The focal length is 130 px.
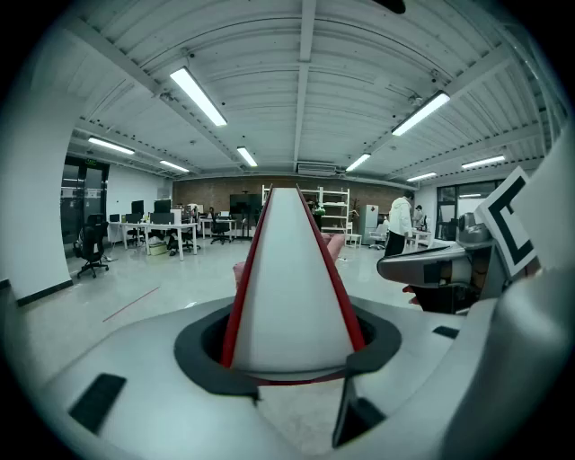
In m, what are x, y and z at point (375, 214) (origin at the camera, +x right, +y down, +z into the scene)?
(3.339, -0.587, 4.597)

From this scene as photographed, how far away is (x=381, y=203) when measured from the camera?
488.8 centimetres

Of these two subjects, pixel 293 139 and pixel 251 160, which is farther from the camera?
pixel 251 160

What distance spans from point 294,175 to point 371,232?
3583 millimetres

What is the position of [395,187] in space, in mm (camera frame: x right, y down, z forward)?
(4727, -1863, 4881)

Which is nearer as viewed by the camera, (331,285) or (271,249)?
(331,285)

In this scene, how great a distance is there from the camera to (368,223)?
4.605m

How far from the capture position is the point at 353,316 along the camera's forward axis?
2.37 inches

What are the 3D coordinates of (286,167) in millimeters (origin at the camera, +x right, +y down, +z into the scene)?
(-61, -2287, 4712)

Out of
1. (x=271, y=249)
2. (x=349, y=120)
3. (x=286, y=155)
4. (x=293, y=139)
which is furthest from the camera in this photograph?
(x=286, y=155)

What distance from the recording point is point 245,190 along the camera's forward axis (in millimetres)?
4846

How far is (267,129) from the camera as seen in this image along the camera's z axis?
2543 mm

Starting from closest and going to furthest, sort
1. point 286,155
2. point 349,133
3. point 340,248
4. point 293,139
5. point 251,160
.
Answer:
point 340,248, point 349,133, point 293,139, point 251,160, point 286,155

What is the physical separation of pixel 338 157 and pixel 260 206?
3.010m

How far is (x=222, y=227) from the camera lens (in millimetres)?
4126

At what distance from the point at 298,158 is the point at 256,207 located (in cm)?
215.0

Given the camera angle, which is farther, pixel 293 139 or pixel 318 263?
pixel 293 139

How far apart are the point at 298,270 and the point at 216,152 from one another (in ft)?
14.901

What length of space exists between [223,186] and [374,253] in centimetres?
574.5

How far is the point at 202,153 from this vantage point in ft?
10.928

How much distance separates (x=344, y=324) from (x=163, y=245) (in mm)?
3966

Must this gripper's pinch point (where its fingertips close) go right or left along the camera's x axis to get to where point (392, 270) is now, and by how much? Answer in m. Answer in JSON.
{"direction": "right", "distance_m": 0.107}

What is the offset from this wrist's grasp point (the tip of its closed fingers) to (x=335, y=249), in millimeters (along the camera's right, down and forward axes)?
(331, 86, 817)

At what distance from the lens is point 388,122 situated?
1.819m

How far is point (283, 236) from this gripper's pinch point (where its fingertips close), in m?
0.049

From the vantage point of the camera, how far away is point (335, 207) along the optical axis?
487.0 centimetres

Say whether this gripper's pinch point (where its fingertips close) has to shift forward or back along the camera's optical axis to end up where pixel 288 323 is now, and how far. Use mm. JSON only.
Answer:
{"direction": "back", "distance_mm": 50}
